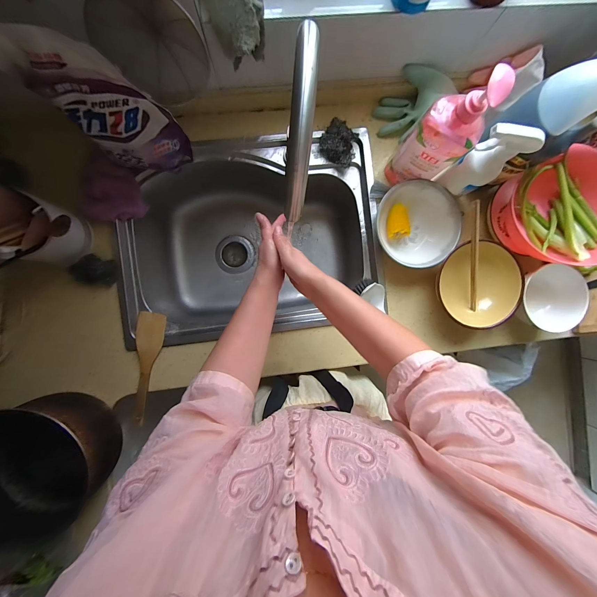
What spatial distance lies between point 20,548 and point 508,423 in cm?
73.1

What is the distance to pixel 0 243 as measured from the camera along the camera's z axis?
0.422 meters

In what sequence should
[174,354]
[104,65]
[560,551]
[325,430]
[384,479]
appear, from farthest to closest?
[174,354], [104,65], [325,430], [384,479], [560,551]

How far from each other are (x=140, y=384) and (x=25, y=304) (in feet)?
0.935

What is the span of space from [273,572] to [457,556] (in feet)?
0.385

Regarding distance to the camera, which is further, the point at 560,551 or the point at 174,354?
the point at 174,354

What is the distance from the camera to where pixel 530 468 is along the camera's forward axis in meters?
0.193

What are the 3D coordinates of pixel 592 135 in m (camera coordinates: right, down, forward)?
(0.591, -0.328, 0.532)

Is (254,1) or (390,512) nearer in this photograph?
(390,512)

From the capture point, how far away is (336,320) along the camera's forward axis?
40.8cm

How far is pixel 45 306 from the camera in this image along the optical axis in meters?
0.556

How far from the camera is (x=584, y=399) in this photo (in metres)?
1.346

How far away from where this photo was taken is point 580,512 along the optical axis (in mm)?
167

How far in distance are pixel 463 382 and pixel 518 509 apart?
132mm

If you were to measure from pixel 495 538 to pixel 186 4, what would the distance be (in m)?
0.655

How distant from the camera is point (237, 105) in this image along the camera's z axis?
57.5cm

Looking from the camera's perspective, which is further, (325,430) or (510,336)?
(510,336)

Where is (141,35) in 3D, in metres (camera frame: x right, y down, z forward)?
(-0.235, -0.394, 0.397)

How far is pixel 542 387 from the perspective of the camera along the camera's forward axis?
1.426 metres

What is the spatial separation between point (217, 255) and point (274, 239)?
15.02 inches

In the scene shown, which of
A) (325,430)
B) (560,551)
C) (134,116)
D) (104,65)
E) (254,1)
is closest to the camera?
(560,551)

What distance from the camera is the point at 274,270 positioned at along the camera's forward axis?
436 millimetres

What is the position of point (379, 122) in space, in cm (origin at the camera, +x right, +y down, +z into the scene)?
(17.8, -38.8, 58.5)
